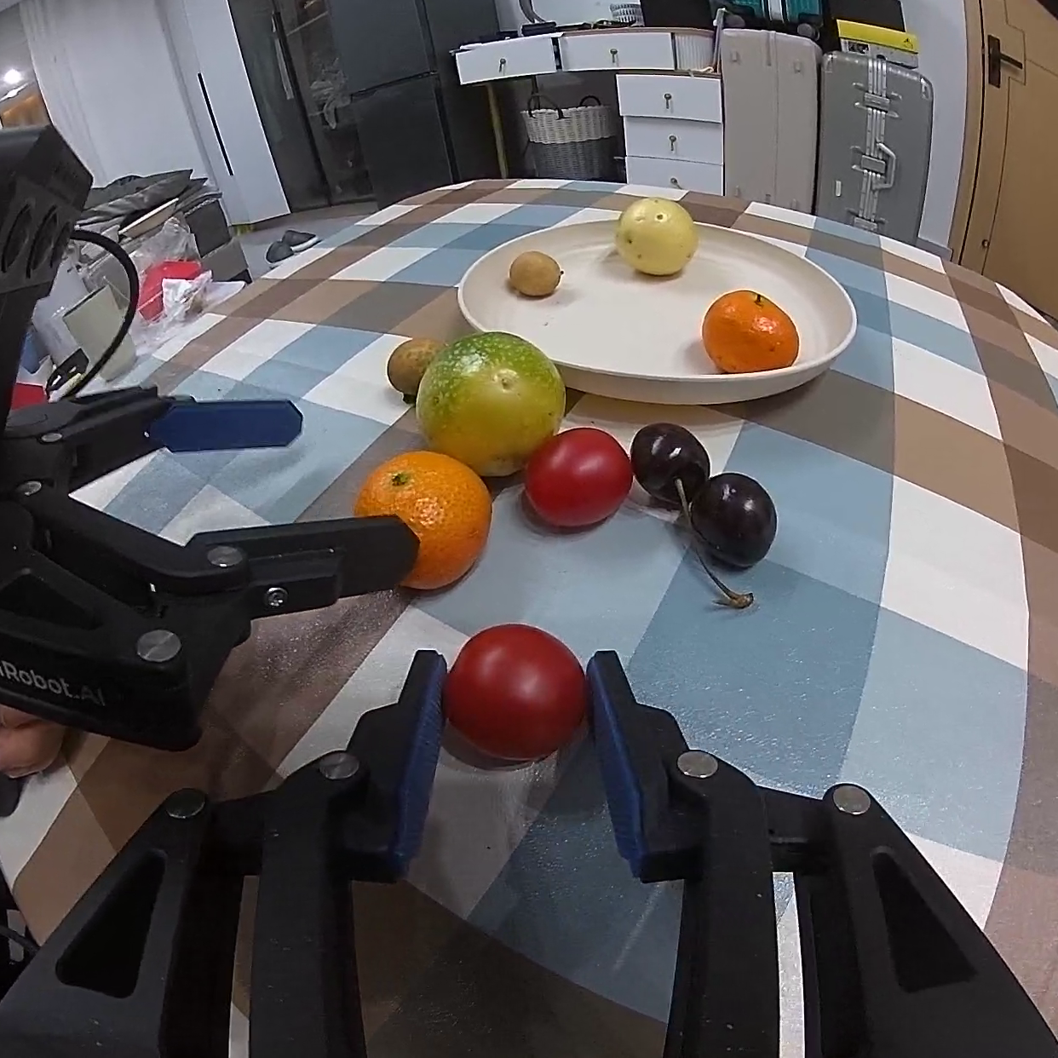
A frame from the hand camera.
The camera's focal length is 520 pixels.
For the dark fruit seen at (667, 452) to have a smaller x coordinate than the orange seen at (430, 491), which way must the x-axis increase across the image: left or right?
left

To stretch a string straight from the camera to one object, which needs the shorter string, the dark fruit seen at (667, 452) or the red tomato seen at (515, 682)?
the red tomato

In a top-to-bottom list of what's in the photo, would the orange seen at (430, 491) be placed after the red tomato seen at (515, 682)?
no

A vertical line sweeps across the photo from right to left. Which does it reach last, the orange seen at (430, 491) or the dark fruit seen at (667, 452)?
the orange

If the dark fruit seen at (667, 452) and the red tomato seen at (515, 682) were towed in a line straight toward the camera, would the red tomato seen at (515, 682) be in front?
yes

